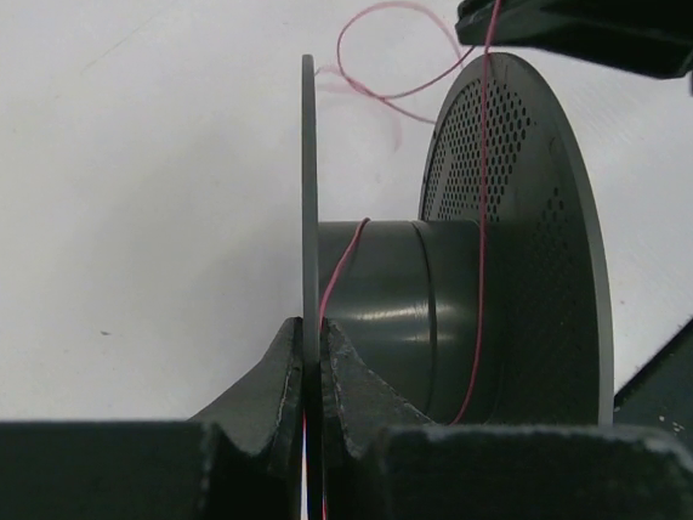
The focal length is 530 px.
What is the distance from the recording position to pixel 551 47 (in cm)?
20.1

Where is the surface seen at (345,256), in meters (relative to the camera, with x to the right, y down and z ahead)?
(-0.001, -0.001, 0.177)

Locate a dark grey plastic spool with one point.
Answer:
(397, 298)

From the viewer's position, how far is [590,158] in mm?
412

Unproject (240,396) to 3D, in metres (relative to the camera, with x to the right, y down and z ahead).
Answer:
(-0.018, 0.023, 0.088)

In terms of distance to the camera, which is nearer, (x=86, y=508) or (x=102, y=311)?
(x=86, y=508)

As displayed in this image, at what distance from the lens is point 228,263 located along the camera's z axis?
0.383 metres

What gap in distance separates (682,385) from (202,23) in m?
0.454

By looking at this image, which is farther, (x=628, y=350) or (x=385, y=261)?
(x=628, y=350)

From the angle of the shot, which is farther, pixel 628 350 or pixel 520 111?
pixel 628 350

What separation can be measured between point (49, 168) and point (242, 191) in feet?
0.485

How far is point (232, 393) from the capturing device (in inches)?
3.59

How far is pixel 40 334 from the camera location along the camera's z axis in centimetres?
36.6

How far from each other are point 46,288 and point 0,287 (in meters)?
0.034

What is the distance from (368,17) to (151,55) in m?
0.174

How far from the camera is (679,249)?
40.3 cm

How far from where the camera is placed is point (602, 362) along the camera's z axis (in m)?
0.121

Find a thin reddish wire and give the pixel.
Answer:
[482, 188]

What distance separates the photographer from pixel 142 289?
1.233ft
